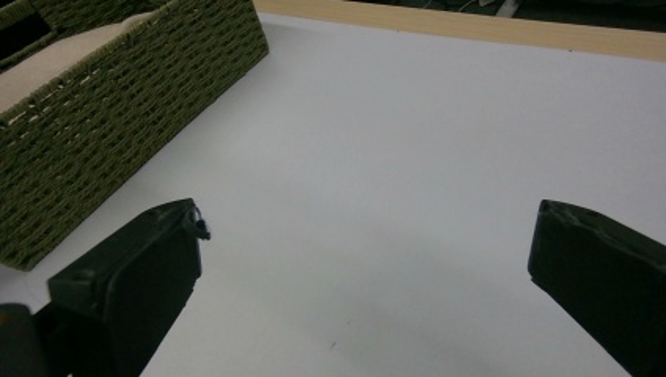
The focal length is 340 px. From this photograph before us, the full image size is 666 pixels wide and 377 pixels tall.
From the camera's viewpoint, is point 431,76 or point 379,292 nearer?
point 379,292

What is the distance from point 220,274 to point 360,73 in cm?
27.9

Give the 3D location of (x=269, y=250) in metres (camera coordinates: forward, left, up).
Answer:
(0.291, 0.054, -0.053)

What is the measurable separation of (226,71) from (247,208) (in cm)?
20.4

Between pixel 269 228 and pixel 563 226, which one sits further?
pixel 269 228

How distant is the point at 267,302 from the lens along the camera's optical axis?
265mm

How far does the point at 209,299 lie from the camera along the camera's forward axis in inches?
10.80

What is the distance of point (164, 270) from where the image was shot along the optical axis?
72mm

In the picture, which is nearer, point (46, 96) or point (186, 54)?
point (46, 96)

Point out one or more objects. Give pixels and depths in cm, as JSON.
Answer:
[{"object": "basket", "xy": [118, 102], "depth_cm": 33.6}]

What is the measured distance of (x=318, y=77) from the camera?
0.424 m

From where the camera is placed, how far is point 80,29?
49.5 centimetres

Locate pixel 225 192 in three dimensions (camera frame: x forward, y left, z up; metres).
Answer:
(0.339, 0.106, -0.004)

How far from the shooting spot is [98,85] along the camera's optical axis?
1.033 ft

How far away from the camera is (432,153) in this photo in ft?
1.058

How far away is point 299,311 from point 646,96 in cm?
36.8

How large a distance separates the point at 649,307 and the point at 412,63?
0.389 meters

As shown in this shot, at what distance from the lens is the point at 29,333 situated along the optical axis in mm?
50
